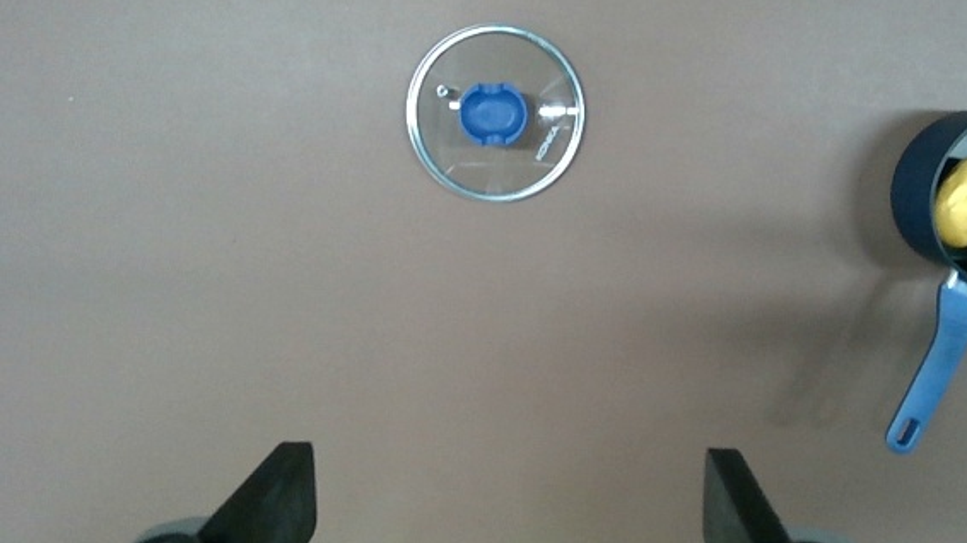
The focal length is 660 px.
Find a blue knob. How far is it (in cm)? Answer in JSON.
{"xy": [491, 108], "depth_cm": 59.3}
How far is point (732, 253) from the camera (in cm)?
68.0
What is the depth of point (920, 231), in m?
0.62
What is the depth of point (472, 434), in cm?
70.7
